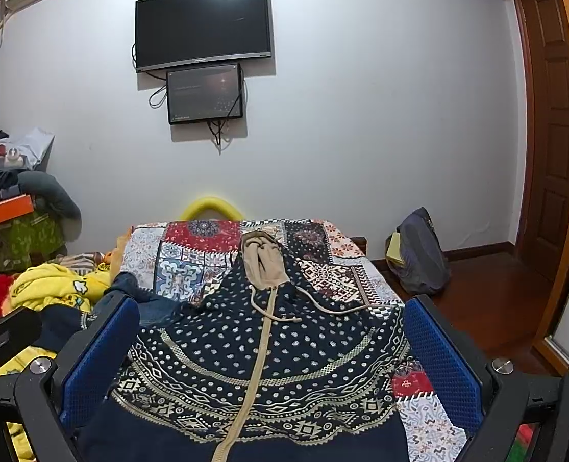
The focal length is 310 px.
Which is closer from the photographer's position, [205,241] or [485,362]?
[485,362]

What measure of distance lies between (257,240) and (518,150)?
1980 millimetres

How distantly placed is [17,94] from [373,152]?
217.5cm

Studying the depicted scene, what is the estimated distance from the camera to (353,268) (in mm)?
857

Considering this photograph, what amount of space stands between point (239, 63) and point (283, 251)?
40.08 inches

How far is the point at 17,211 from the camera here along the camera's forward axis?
1.119 m

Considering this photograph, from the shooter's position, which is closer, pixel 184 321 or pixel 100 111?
pixel 184 321

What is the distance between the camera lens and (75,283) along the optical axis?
604 mm

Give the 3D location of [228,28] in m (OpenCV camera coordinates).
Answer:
(-0.263, -0.974, 1.273)

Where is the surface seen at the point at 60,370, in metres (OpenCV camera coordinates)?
(-0.065, 0.043, 0.069)

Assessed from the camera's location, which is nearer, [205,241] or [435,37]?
[205,241]

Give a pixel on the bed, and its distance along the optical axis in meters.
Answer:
(340, 260), 0.894 meters

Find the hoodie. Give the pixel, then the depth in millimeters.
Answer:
[257, 388], 408 millimeters

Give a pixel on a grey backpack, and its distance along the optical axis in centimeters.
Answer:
(421, 251), 154.9 centimeters

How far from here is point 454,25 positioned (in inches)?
54.58

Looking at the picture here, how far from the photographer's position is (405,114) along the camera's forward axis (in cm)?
155.3

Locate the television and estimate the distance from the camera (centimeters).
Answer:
(202, 26), 125.4 centimeters

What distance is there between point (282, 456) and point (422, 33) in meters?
1.928

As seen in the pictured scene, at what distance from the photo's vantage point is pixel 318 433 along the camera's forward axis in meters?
0.315

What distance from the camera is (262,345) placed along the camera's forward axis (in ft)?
1.667

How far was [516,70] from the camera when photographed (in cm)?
150.0
